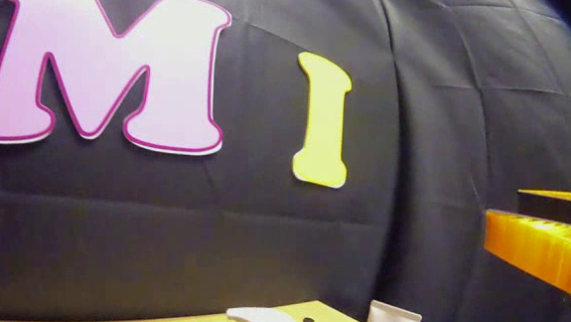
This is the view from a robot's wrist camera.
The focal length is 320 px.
### How far does the camera sit from point (17,86)?
A: 63.2 cm
B: 30.0 cm
C: 133.0 cm
B

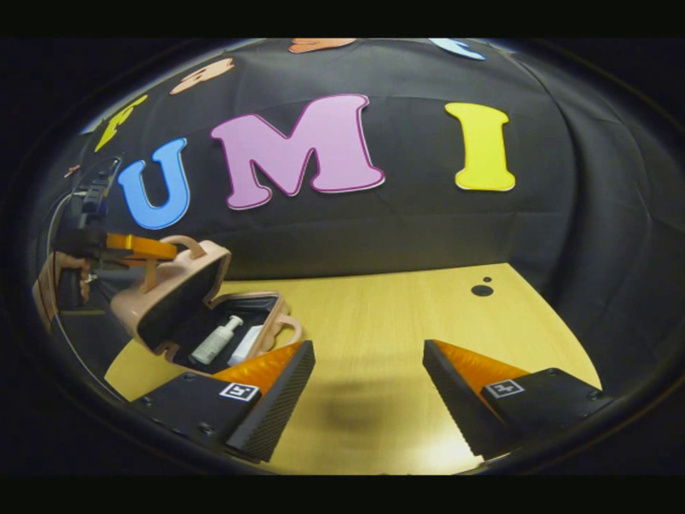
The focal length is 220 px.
### How far does the camera sit from the pump bottle at (215,340)?
A: 62.0 cm
B: 37.9 cm
B

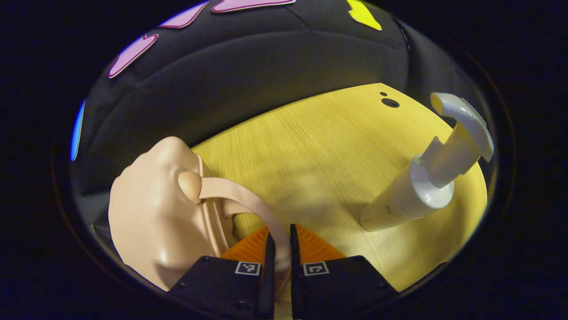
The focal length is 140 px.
### How far does the camera sit from point (257,234)?
A: 11.4 cm
B: 5.2 cm
A

